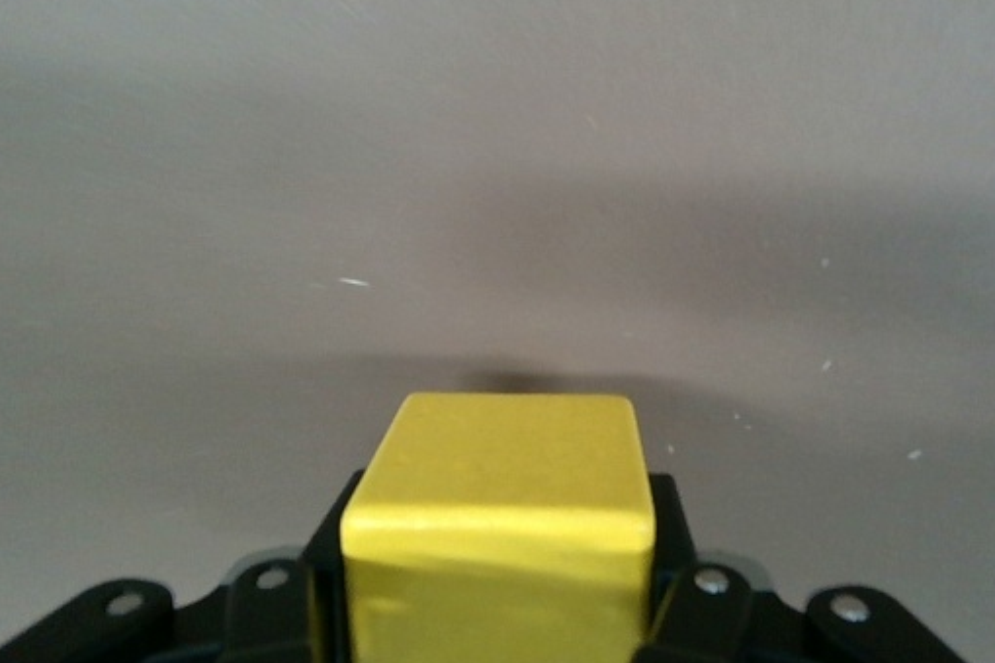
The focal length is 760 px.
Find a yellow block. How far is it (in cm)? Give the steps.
Pixel: (499, 515)
Opposite edges: (343, 549), (651, 549)
Size in the image = 651 - 343 = 308 px
Physical size: about 4.9 cm
Distance from the camera = focal length * physical size / size in the image = 760 * 4.9 / 308 = 12.1 cm
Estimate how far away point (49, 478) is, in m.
0.201
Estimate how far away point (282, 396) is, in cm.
19.5
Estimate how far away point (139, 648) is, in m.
0.104
